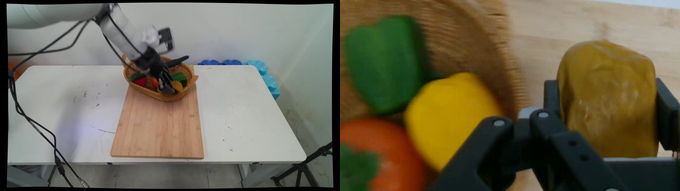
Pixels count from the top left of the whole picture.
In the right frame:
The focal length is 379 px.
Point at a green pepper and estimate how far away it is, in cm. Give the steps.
Pixel: (384, 63)
Endpoints: (373, 25), (407, 104)
Apparent size = √((407 - 373)² + (104 - 25)²) = 86 px
Physical size ≈ 7.3 cm
Depth = focal length × physical size / apparent size = 379 × 7.3 / 86 = 32.2 cm
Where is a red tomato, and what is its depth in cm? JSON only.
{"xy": [372, 163], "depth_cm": 29.5}
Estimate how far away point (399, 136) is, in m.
0.32
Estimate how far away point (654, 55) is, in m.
0.38
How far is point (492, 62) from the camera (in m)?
0.34
